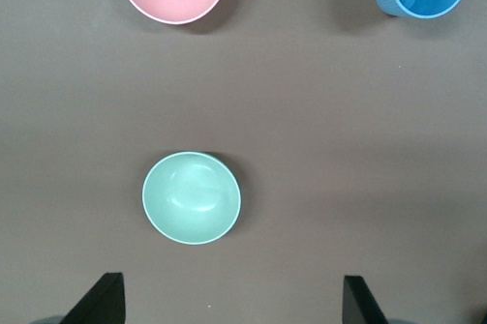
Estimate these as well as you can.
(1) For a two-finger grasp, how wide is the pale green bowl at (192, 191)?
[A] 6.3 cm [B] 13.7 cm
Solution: [B] 13.7 cm
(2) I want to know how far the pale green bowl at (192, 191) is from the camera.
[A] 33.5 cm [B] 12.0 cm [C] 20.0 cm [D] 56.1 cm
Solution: [D] 56.1 cm
